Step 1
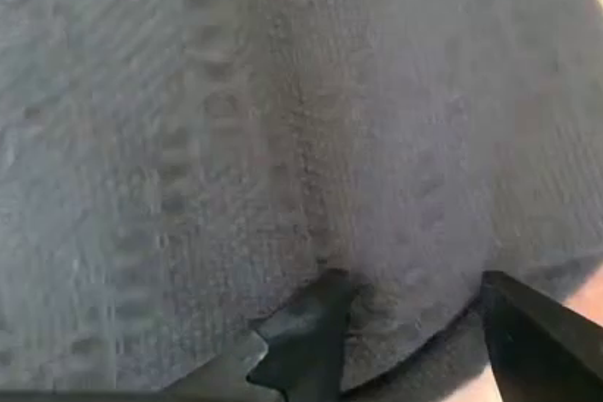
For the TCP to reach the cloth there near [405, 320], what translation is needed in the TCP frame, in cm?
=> 0.3 centimetres left, 0.1 centimetres down and 0.7 centimetres back
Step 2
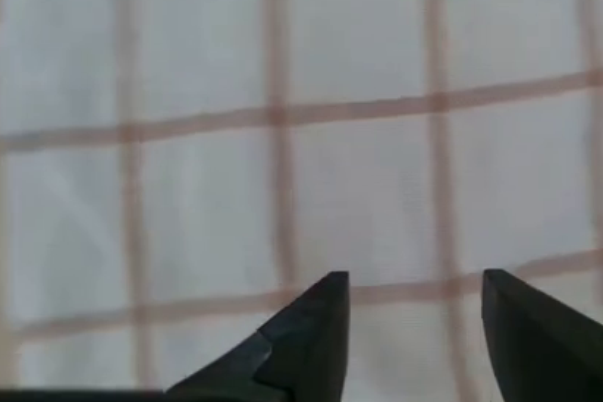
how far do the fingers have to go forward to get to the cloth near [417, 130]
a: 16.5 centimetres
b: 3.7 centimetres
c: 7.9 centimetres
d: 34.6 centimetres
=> c
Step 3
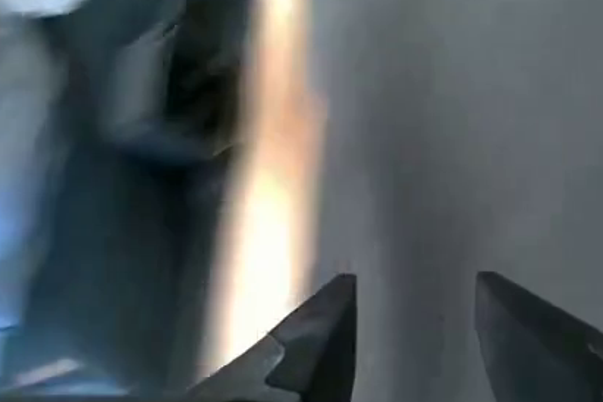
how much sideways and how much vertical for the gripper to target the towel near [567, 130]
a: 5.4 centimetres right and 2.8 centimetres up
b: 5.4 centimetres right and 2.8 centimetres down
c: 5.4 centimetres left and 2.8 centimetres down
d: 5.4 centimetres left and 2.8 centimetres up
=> a
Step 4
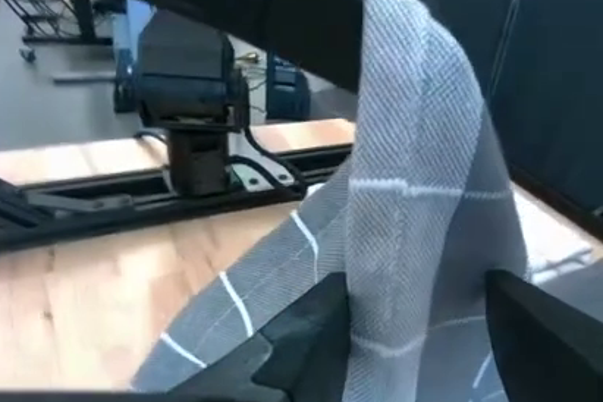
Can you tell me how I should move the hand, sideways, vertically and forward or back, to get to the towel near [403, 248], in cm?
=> 0.4 centimetres left, 1.8 centimetres up and 1.1 centimetres back
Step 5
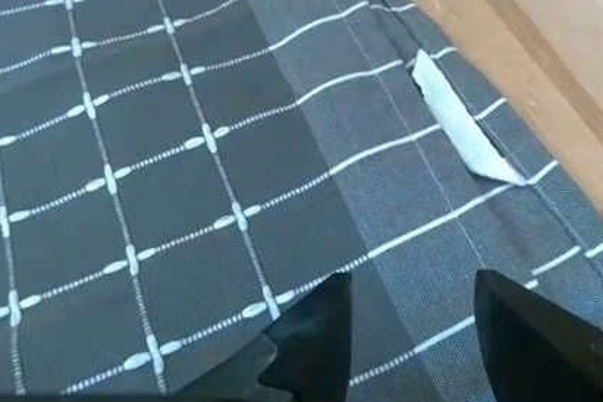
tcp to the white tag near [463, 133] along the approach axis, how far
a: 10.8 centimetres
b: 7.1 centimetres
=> b
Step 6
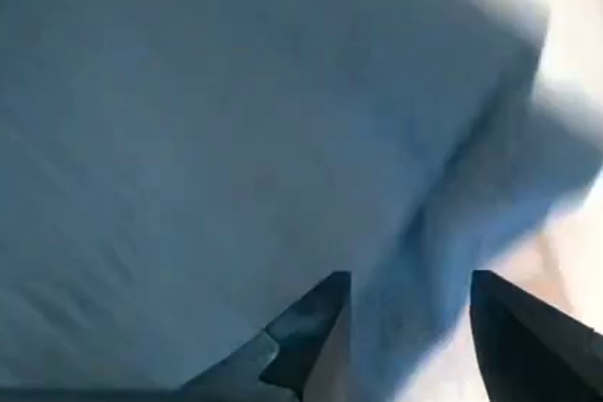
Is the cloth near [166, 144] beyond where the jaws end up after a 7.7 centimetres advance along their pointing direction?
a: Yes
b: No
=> b
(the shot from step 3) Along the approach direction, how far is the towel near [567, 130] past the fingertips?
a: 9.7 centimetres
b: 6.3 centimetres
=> b
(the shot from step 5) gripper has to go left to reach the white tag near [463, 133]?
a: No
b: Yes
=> a
